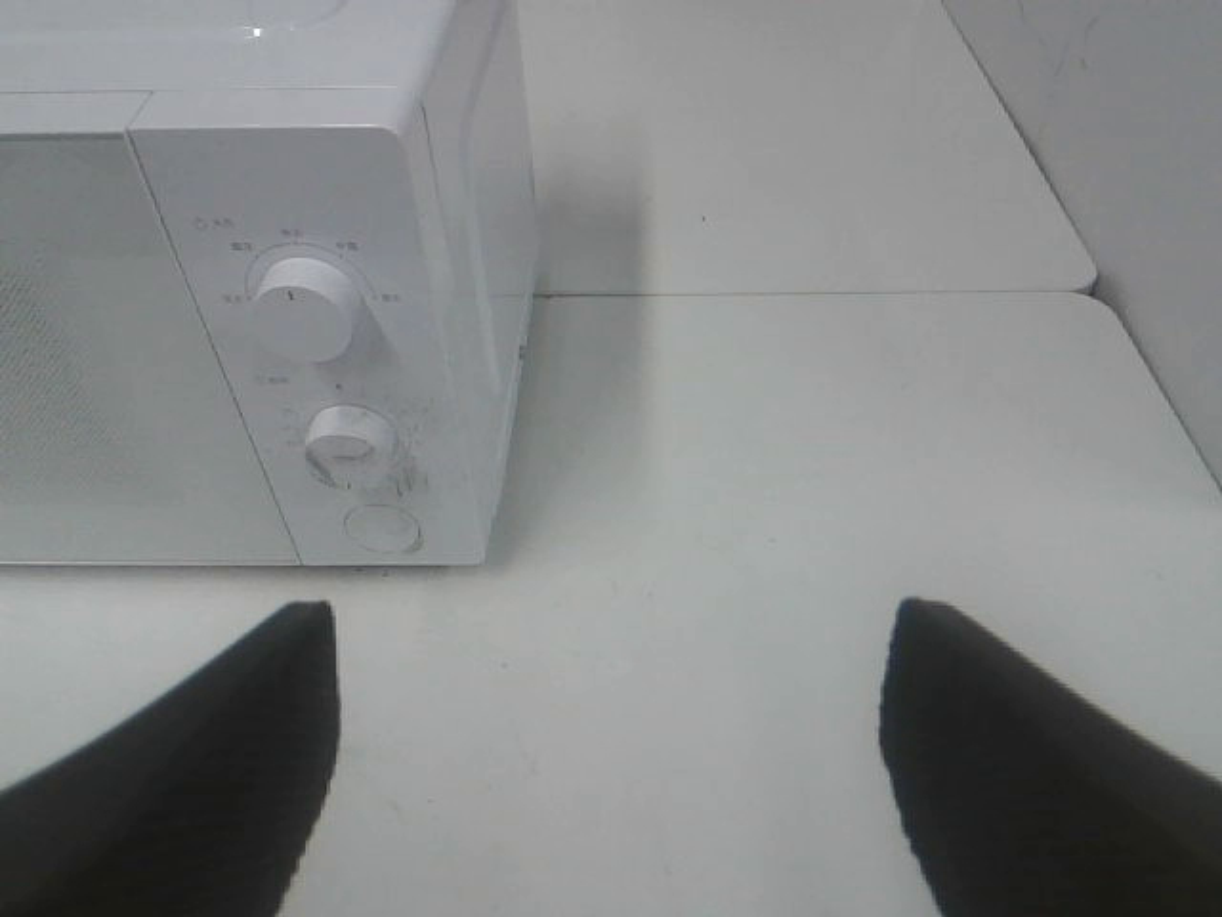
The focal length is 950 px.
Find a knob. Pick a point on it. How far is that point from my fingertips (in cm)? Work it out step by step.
Where the fingertips would meet: at (612, 669), depth ≈ 12.0 cm
Knob: at (308, 306), depth ≈ 34.2 cm
Ahead = object depth − fingertip depth = 34.2 − 12.0 = 22.2 cm
Right of the fingertips ≈ -10.8 cm
Down from the fingertips ≈ -7.2 cm
Distance = √(ahead² + right² + down²) = √(22.2² + (-10.8)² + (-7.2)²) = 25.7 cm
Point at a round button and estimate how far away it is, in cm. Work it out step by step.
Position in the image: (384, 530)
Edges: (346, 529), (419, 529)
Apparent span = 419 − 346 = 73 px
True span ≈ 3.5 cm
Depth = focal length × true span ÷ apparent span = 950 × 3.5 ÷ 73 = 45.5 cm
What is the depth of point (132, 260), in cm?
35.1
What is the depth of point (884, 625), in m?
0.463
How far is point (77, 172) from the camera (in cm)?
32.5
